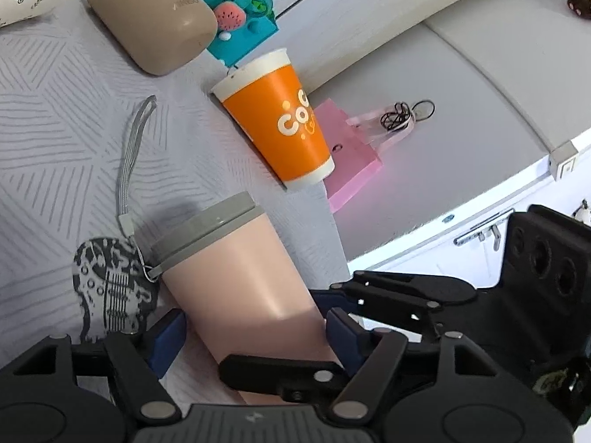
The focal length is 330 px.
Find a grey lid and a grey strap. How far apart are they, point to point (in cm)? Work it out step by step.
Grey lid: pixel (203, 230), depth ~ 14.0 cm
Grey strap: pixel (131, 143), depth ~ 19.4 cm
Offset in the image plane ~ 8.1 cm
Depth offset = 19.4 - 14.0 = 5.4 cm
Total distance = sqrt(offset in the image plane**2 + depth offset**2) = sqrt(8.1**2 + 5.4**2) = 9.7 cm
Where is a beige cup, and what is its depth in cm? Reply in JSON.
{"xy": [156, 25], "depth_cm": 19.6}
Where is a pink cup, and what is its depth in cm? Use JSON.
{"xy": [243, 284], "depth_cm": 14.2}
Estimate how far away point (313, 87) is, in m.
1.118
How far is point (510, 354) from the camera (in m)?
0.121
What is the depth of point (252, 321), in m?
0.144
